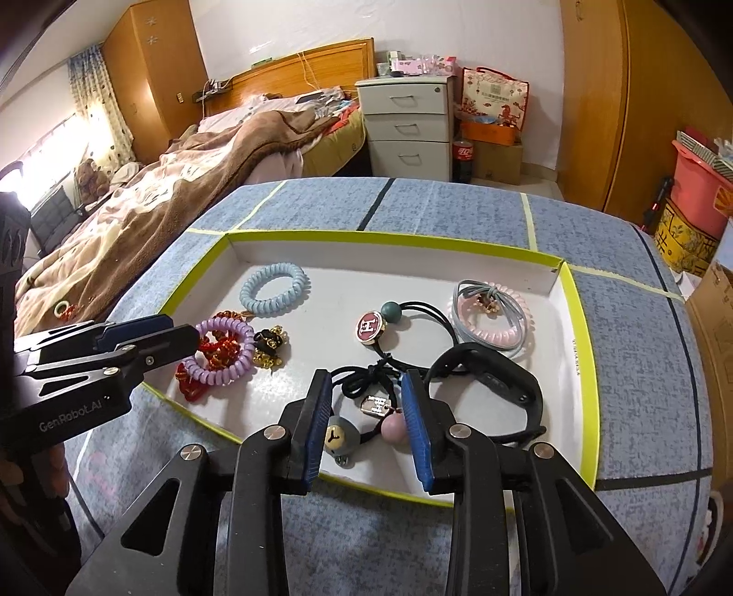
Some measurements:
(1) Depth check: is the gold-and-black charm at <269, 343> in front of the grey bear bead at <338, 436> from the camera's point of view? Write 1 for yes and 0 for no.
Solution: 0
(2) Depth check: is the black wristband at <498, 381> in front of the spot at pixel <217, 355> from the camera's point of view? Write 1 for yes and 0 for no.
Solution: 1
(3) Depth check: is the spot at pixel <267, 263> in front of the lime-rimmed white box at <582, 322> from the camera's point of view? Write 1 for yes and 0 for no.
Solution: 0
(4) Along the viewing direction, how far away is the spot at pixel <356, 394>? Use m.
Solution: 0.144 m
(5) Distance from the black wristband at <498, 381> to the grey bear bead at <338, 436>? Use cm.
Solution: 8.3 cm
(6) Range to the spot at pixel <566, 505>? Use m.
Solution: 0.045 m
